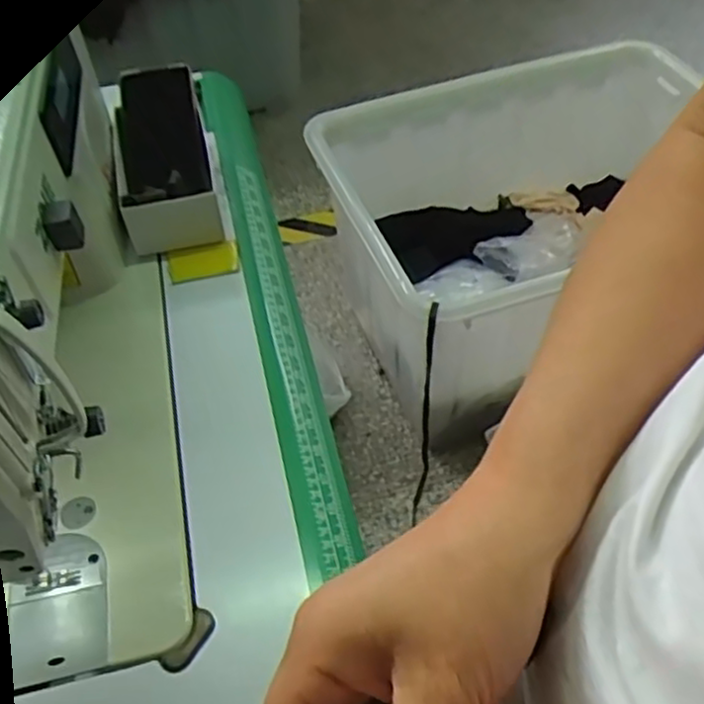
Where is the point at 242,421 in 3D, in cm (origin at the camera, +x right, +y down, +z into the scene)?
(-9.5, 6.0, 62.6)

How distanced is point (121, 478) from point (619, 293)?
0.406 meters

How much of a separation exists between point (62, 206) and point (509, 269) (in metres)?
1.124

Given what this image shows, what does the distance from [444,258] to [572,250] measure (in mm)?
290

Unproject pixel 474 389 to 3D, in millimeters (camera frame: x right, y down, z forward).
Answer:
(216, 66, 1277)

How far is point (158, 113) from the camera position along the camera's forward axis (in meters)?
0.769

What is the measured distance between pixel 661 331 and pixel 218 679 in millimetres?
341

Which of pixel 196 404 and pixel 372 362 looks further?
pixel 372 362

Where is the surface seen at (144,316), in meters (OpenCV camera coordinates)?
(-0.188, -0.032, 0.656)

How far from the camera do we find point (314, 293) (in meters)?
1.860

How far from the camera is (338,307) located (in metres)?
1.816

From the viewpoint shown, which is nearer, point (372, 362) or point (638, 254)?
point (638, 254)

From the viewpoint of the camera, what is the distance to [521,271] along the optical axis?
1.442 metres

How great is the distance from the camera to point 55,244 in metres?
0.466

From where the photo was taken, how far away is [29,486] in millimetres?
365

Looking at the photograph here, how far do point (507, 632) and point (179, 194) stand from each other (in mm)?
553

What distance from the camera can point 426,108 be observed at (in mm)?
1587

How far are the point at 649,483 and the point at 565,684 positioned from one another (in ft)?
0.235

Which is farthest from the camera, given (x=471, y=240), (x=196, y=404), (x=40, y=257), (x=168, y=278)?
(x=471, y=240)

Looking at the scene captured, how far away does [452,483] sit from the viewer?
1423mm

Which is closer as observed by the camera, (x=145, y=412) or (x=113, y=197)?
(x=145, y=412)

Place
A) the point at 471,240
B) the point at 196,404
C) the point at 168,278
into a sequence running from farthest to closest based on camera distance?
the point at 471,240 → the point at 168,278 → the point at 196,404

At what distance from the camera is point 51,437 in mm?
386
